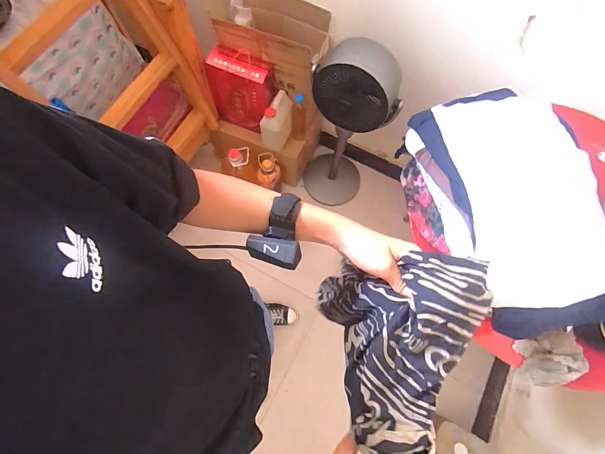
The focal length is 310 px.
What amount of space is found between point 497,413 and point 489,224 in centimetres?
91.7

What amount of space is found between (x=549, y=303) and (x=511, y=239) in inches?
5.64

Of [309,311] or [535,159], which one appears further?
[309,311]

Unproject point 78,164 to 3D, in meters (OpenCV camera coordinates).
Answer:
(-0.195, -0.054, 0.271)

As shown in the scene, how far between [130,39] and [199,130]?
0.371 meters

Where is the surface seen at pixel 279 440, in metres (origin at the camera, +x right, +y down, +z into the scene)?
(-0.089, 0.838, 1.220)

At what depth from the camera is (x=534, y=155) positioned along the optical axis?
69.5 cm

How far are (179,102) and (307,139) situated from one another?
585 millimetres

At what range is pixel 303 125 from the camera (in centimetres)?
125.2

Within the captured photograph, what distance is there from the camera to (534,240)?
2.148ft

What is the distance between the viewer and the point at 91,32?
913 mm

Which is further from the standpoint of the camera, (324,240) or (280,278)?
(280,278)

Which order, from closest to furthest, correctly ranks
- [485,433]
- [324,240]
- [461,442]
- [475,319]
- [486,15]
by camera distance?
[475,319] < [324,240] < [486,15] < [461,442] < [485,433]

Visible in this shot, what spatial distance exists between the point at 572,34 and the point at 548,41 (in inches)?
1.86

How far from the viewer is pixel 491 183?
0.712 meters

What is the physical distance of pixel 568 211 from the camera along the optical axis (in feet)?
2.159

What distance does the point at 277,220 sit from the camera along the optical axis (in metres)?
0.393

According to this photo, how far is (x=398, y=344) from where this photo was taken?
0.360 meters

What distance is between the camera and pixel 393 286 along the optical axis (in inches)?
14.19

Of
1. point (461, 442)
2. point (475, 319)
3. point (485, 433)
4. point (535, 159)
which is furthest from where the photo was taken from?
point (485, 433)

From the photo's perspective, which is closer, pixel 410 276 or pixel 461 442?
pixel 410 276

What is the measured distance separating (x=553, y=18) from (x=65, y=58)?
1351 mm

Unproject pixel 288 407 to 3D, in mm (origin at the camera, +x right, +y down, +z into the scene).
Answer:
(-60, 751, 1292)
